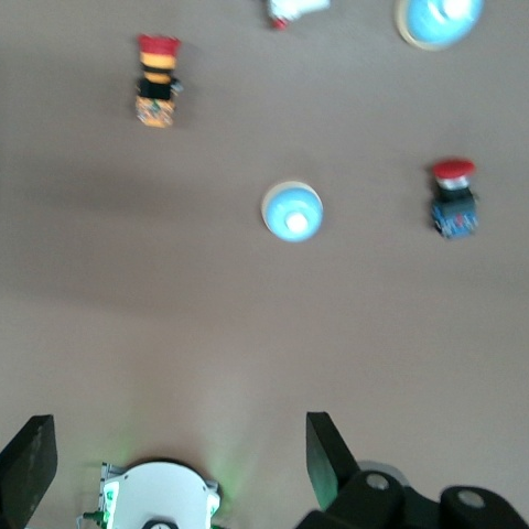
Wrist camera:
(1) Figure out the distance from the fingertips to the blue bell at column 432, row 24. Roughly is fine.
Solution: about 39 centimeters
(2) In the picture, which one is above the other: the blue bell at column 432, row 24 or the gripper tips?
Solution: the blue bell at column 432, row 24
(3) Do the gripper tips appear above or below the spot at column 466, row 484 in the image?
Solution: above
